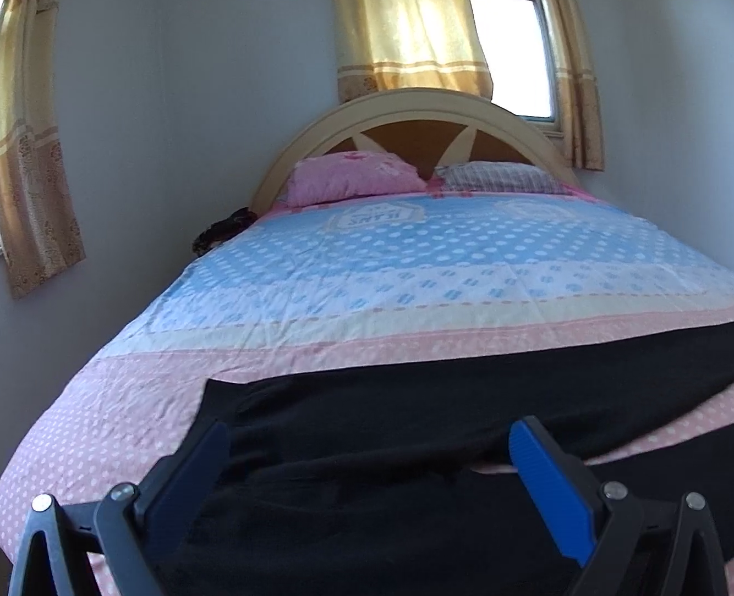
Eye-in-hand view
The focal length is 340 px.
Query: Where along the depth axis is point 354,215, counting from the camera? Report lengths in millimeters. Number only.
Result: 1142
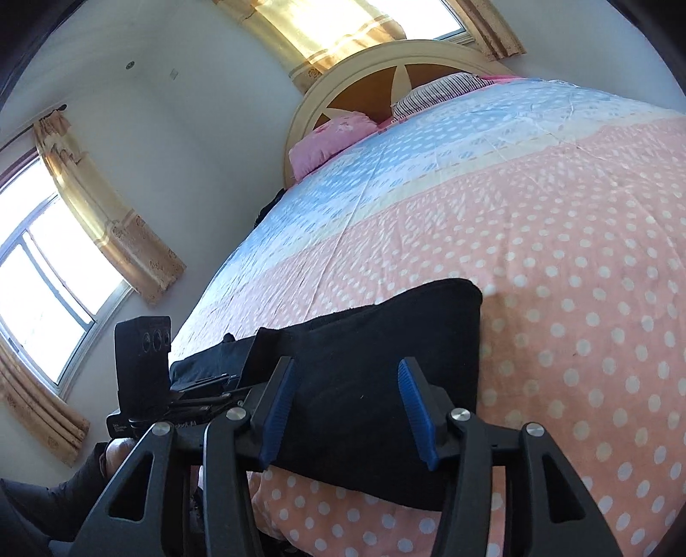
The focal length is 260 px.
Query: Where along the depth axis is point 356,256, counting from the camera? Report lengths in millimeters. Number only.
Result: 360
